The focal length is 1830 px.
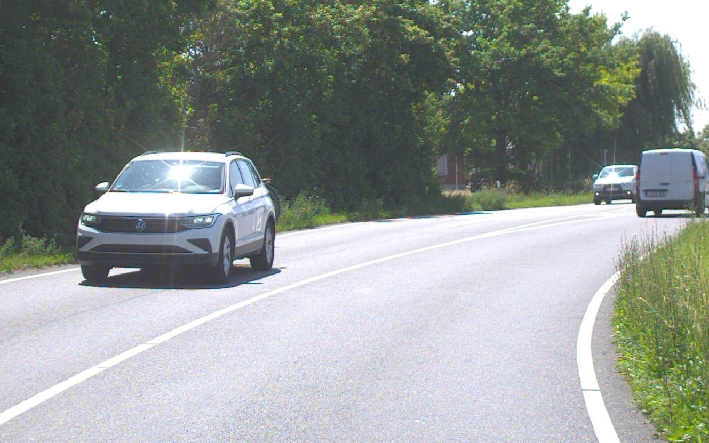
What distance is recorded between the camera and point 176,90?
36.9 m

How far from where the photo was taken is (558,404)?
40.0ft

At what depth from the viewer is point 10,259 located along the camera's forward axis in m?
24.0

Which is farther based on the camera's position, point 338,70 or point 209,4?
point 338,70

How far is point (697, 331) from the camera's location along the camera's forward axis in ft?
39.1

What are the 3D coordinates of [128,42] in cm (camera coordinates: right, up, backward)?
(-442, 348, -3575)

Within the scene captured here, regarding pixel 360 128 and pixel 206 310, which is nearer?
pixel 206 310

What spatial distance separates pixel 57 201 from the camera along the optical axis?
3082 cm

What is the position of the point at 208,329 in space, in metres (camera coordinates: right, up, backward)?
(-1.35, -1.00, -16.92)

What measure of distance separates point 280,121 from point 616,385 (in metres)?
34.3

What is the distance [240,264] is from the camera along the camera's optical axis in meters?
22.8

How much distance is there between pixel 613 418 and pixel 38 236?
1541 cm

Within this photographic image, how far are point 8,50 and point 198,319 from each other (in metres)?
13.3

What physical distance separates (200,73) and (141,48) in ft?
10.4

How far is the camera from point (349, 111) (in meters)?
51.2

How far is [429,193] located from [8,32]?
28080 mm

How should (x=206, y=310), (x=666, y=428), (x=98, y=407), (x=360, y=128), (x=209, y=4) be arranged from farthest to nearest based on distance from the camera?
(x=360, y=128) > (x=209, y=4) > (x=206, y=310) > (x=98, y=407) > (x=666, y=428)

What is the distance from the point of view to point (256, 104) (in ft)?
145

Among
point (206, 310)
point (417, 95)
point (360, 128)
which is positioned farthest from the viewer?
point (417, 95)

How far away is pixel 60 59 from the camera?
31.0 meters

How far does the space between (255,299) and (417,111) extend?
1507 inches

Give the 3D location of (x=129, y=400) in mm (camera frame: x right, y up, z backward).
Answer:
(-1465, -1158, -11897)

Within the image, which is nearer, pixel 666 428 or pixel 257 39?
pixel 666 428
